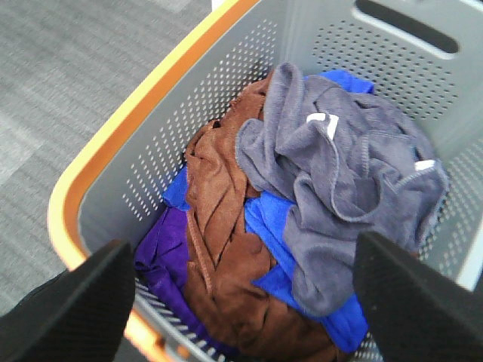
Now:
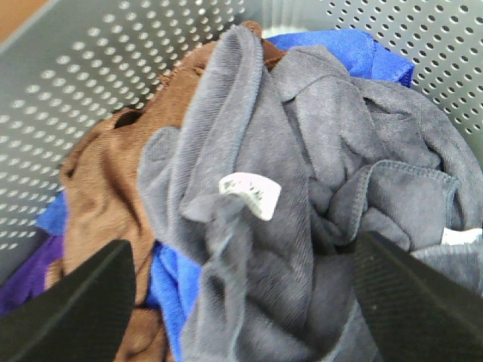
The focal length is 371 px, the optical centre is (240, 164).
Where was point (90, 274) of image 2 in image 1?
on the gripper
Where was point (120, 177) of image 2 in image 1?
[224, 153]
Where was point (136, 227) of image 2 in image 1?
[233, 188]
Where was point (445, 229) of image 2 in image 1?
[415, 163]
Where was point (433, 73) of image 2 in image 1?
[385, 86]
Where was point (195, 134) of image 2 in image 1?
[273, 115]
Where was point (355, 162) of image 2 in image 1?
[356, 133]
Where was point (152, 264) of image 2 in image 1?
[245, 212]
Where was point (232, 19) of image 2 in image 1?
[266, 68]
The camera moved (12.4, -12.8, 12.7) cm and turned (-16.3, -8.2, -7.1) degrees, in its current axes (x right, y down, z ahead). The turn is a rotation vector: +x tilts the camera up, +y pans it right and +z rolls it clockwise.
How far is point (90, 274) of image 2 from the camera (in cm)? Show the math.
Match in image 1: it moves with the camera, so can't triangulate
Depth ~ 9.2 cm
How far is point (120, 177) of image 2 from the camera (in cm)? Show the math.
Match in image 1: (224, 153)
Lens distortion: small
Without the rotation = (224, 153) rotated by (16.3, 8.2, 7.1) degrees = (286, 45)
Parallax in x = 286 - 120 = 166 px
Pixels from centre = 286 - 240 = 46 px
Depth = (focal length * move right - pixels from centre * move ahead) / parallax = (371 * 12.4 - 46 * 12.7) / 166 = (4600.4 - 584.2) / 166 = 4016.2 / 166 = 24.2 cm
